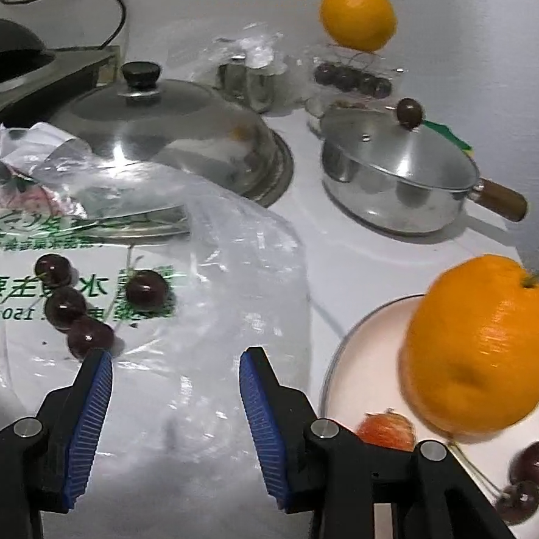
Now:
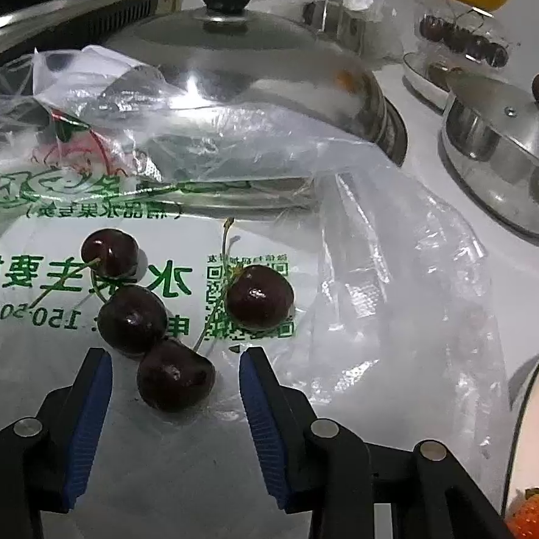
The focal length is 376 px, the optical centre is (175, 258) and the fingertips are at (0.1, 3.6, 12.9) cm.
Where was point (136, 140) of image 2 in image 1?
[70, 191]
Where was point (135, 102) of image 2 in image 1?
[68, 165]
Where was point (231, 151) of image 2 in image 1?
[128, 195]
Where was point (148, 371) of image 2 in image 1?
[74, 339]
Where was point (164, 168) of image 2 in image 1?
[88, 209]
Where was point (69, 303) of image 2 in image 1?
[27, 304]
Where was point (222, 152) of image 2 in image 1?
[123, 196]
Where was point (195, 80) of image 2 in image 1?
[116, 144]
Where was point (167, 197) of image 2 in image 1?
[93, 231]
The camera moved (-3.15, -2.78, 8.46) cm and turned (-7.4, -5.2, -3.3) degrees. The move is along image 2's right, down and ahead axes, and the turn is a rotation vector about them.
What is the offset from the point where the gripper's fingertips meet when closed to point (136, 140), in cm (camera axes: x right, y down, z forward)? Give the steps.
Match in image 1: (70, 191)
Lens distortion: too large to triangulate
Estimated depth ≈ 19.0 cm
Right of the camera ≈ -2.1 cm
Down from the camera ≈ -6.2 cm
From the fingertips = (right, down, depth) - fingertips = (-2.1, -6.2, 19.0) - (0.1, 3.6, 12.9) = (-2.2, -9.8, 6.1) cm
Would the fingertips close on that exact spot? no
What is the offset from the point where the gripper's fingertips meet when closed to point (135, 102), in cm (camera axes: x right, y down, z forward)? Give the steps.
Match in image 1: (68, 165)
Lens distortion: too large to triangulate
Estimated depth ≈ 18.3 cm
Right of the camera ≈ -2.1 cm
Down from the camera ≈ -8.1 cm
From the fingertips = (right, down, depth) - fingertips = (-2.1, -8.1, 18.3) - (0.1, 3.6, 12.9) = (-2.2, -11.7, 5.4) cm
Would the fingertips close on that exact spot? no
